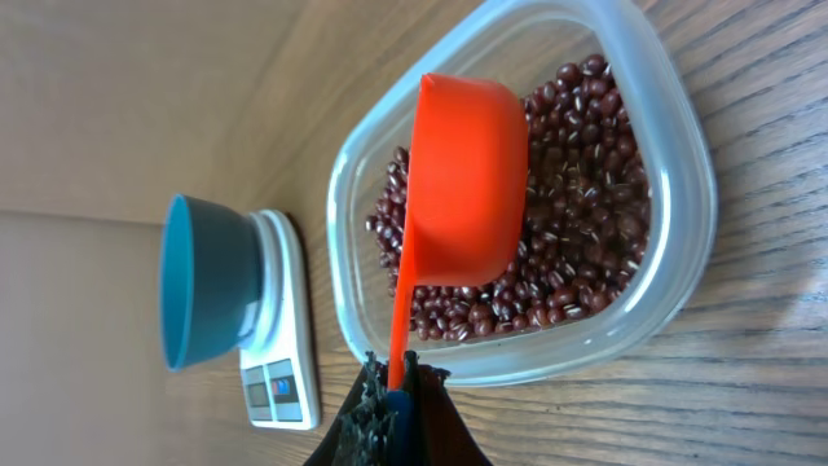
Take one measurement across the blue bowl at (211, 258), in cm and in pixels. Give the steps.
True span ≈ 14.0 cm
Edges: (210, 202), (210, 357)
Apparent span = 357 - 202 = 155 px
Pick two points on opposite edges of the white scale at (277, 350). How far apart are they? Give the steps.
True span ≈ 20.9 cm
Edges: (260, 211), (284, 427)
Apparent span = √((284 - 260)² + (427 - 211)²) = 217 px
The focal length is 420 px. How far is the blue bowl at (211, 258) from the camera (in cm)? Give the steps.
Depth = focal length × true span / apparent span = 420 × 14.0 / 155 = 37.9 cm
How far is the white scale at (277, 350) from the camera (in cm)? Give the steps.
Depth = focal length × true span / apparent span = 420 × 20.9 / 217 = 40.5 cm
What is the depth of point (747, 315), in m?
0.139
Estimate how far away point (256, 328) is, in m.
0.392
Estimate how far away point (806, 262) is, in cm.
12.9
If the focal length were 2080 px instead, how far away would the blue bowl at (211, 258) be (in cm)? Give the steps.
Depth = focal length × true span / apparent span = 2080 × 14.0 / 155 = 187.9 cm
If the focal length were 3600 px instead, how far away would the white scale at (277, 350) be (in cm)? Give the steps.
Depth = focal length × true span / apparent span = 3600 × 20.9 / 217 = 346.7 cm
